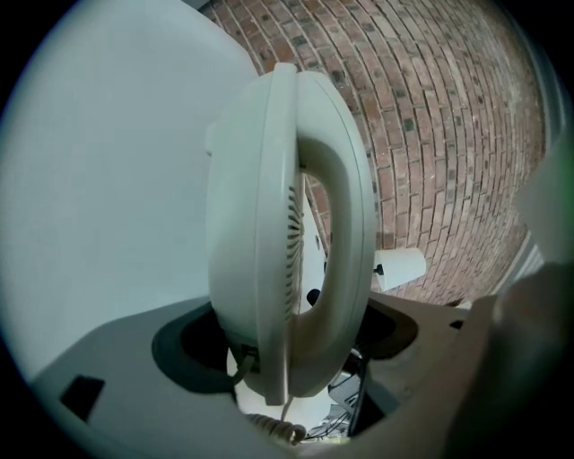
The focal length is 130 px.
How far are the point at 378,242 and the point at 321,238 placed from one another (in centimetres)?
24.8

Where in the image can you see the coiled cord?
[274,429]

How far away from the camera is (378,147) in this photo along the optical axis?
0.341 metres

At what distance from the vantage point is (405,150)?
31.8cm

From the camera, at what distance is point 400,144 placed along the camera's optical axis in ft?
1.034

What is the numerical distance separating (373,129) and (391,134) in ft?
0.200

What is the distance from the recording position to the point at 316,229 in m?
0.515

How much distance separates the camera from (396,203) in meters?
0.417

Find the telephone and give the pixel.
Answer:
(287, 224)

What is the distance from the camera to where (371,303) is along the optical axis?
0.063 meters

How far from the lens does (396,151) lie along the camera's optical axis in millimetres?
329

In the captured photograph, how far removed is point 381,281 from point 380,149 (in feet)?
1.480

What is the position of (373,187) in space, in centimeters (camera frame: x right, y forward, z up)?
(29.1, 41.2, 13.6)

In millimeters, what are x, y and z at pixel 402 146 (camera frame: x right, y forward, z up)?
(359, 316, 257)

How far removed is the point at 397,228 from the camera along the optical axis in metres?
0.462

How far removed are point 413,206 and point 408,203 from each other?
0.094 feet
